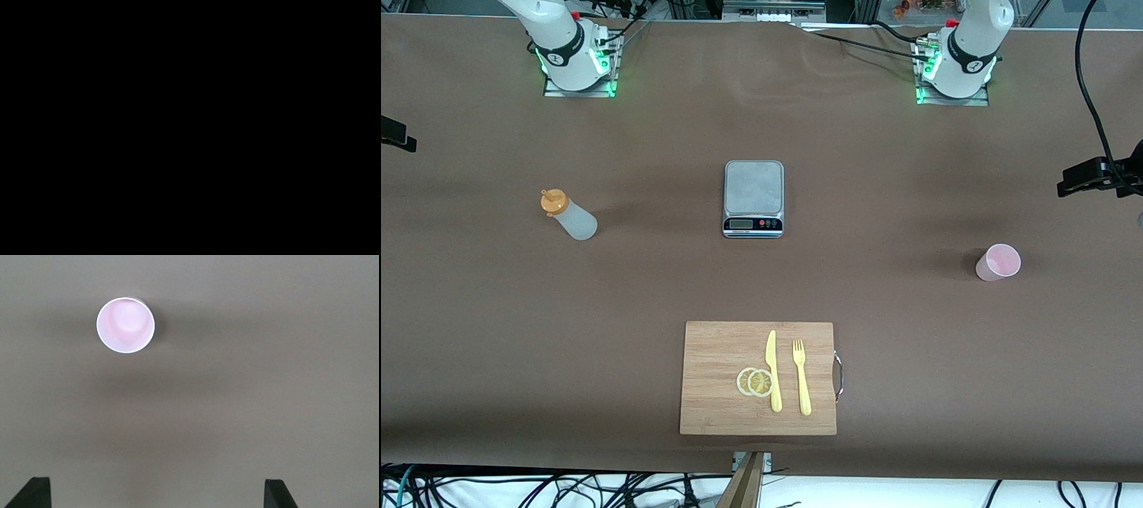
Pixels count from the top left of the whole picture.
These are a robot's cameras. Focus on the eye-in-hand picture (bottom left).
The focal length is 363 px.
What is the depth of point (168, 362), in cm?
58.5
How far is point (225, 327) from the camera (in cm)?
57.4
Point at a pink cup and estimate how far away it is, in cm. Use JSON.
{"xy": [125, 325], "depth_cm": 55.5}
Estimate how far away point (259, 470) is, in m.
0.652
